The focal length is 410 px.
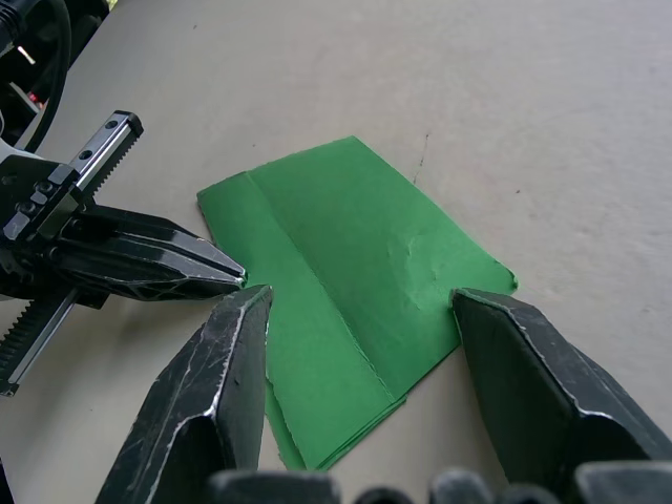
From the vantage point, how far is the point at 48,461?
166 mm

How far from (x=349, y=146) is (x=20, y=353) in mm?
140

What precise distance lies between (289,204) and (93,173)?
79mm

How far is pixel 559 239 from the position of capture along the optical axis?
0.107 metres

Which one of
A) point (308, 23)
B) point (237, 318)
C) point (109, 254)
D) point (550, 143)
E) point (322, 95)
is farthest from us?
point (308, 23)

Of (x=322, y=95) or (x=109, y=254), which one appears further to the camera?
(x=322, y=95)

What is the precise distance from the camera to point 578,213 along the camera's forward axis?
107 millimetres

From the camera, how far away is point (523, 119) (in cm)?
12.9

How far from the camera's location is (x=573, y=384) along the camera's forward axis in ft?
0.201

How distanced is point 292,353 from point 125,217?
0.297ft

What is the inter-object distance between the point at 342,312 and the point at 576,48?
0.113m

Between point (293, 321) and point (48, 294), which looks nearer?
point (293, 321)

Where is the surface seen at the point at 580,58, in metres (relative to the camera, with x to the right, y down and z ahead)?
(0.077, -0.061, 0.129)

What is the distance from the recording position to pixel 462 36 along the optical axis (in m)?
0.164

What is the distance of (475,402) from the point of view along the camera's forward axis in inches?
3.68

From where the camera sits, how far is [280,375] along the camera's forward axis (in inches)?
4.60

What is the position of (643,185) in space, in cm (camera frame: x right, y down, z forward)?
(7.8, -1.6, 10.3)

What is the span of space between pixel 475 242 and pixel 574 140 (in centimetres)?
4.1

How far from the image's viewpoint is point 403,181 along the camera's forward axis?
0.140 m

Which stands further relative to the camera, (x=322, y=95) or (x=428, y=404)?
(x=322, y=95)

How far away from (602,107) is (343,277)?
90 mm

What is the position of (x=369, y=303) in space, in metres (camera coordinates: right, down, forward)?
(0.009, 0.016, 0.119)

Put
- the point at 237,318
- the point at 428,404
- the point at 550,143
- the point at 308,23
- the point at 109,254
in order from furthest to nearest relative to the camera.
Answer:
the point at 308,23
the point at 109,254
the point at 550,143
the point at 428,404
the point at 237,318
